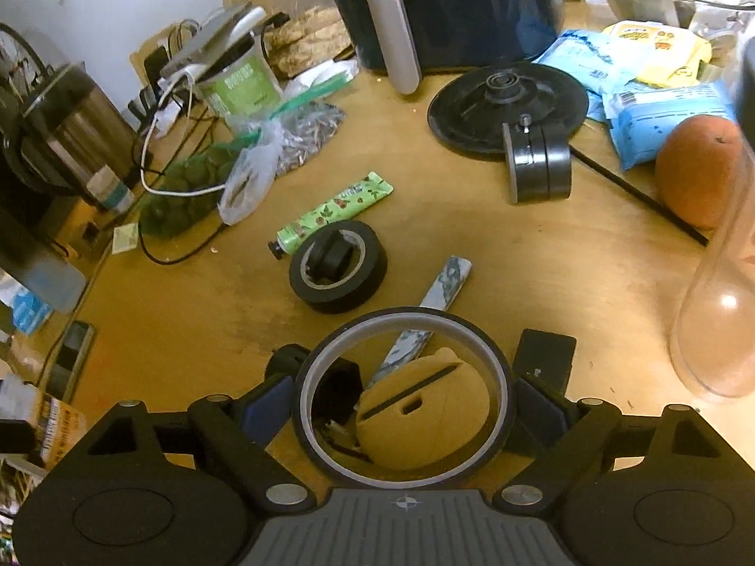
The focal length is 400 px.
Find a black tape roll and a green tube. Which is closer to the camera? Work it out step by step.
Black tape roll: at (338, 267), depth ≈ 27.8 cm
Green tube: at (335, 214), depth ≈ 31.4 cm
Comparison: 27.8 < 31.4
Answer: black tape roll
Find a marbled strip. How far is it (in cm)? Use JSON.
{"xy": [442, 291], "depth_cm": 25.4}
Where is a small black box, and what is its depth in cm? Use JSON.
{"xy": [546, 353], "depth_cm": 20.6}
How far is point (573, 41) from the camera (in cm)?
33.7
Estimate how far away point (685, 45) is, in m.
0.260
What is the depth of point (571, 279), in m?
0.239
